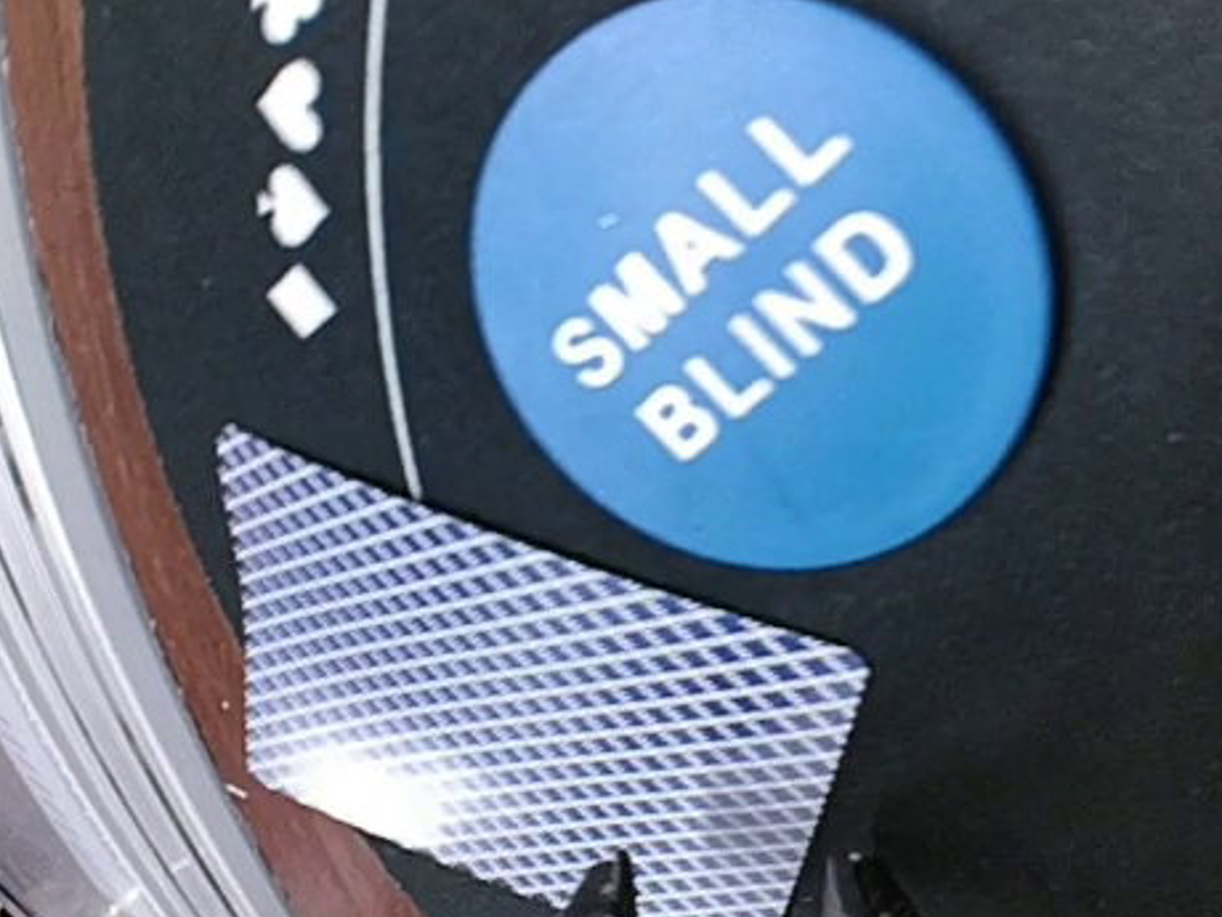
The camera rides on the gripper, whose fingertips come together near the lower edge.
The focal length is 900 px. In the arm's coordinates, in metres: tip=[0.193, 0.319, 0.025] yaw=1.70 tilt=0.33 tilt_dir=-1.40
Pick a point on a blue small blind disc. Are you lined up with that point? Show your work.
Blue small blind disc: at (763, 275)
Spot straight below the gripper: (764, 835)
Offset right in the image ≈ 0.001 m
Offset up in the image ≈ 0.069 m
Image right, in the arm's axes = (cos(yaw), sin(yaw)) = (cos(1.70), sin(1.70)) = (-0.129, 0.992)
Image up, in the arm's axes = (-sin(yaw), cos(yaw)) = (-0.992, -0.129)
Move = offset right × image right + offset up × image up = 0.001 × (-0.129, 0.992) + 0.069 × (-0.992, -0.129) = (-0.069, -0.008) m
New position = tip + move = (0.193, 0.319) + (-0.069, -0.008) = (0.124, 0.311) m
Distance to move = √((-0.069)² + (-0.008)²) = 0.069 m
Lined up (within 0.02 m)? 0.069 ≥ 0.02, so no
